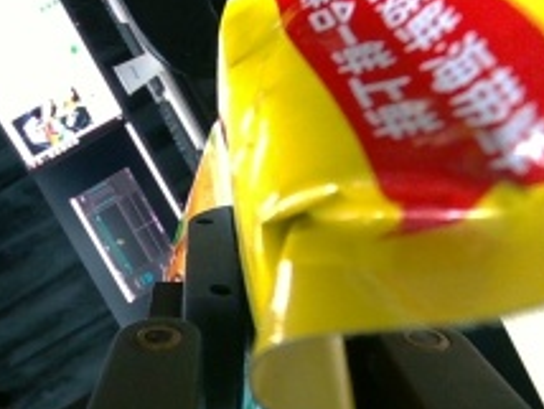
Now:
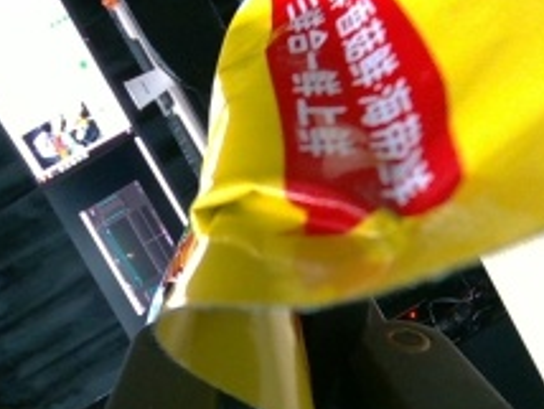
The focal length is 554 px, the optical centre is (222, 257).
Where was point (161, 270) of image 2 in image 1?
[152, 258]
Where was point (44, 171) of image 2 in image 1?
[34, 157]
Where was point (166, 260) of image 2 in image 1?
[157, 248]
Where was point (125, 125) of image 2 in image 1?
[116, 112]
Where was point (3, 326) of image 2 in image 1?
out of view
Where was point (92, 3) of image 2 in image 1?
out of view
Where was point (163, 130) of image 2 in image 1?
[154, 117]
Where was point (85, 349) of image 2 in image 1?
[76, 336]
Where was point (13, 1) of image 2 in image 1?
out of view
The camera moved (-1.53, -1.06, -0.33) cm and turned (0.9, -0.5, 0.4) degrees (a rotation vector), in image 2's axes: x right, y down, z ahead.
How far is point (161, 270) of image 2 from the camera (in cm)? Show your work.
Match in image 1: (152, 258)
Lens distortion: small
With the camera's turn undone = (152, 258) rotated by (-0.9, 0.5, -0.4) degrees = (157, 267)
Disparity in x = 157 - 161 = -4 px, too small to triangulate
Depth ~ 183.3 cm
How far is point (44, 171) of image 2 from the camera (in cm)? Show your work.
Match in image 1: (34, 157)
Lens distortion: small
With the camera's turn undone = (34, 157) rotated by (-0.9, 0.5, -0.4) degrees = (39, 168)
Disparity in x = 39 - 44 = -5 px, too small to triangulate
Depth ~ 180.2 cm
